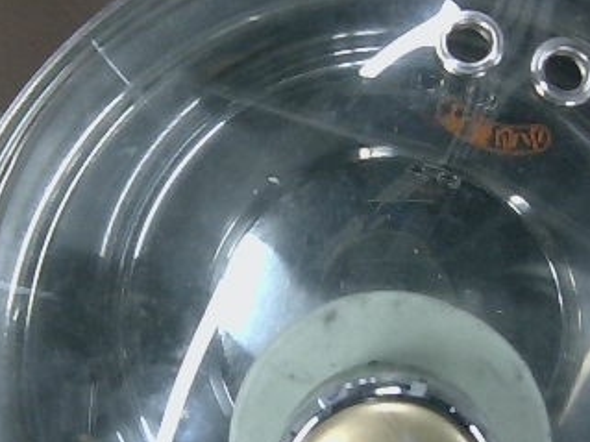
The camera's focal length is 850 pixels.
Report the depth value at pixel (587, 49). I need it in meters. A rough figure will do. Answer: 0.21 m, roughly.
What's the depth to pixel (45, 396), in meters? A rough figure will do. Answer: I'd say 0.24 m.
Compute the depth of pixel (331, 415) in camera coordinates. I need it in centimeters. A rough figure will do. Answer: Depth: 16 cm.
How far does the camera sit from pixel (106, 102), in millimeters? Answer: 226 mm from the camera.
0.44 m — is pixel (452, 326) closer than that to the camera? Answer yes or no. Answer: yes
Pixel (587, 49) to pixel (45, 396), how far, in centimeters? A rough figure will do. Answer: approx 17 cm
